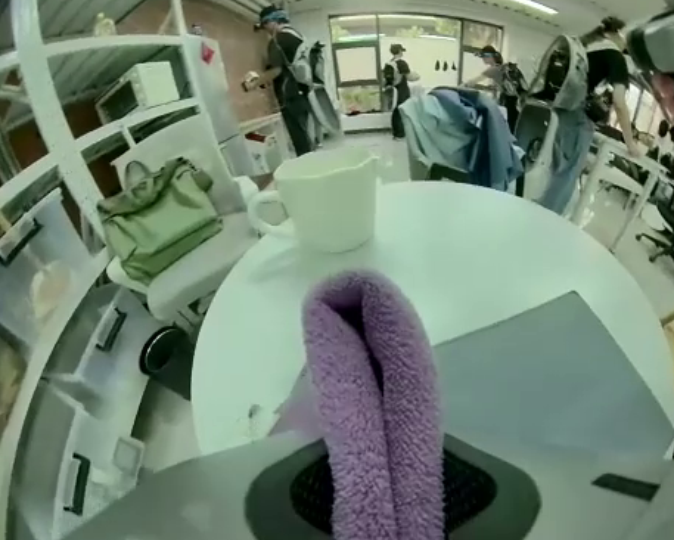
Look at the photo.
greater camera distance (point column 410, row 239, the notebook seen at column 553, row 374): point column 410, row 239
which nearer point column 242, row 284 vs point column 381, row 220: point column 242, row 284
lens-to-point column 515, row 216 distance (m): 0.253
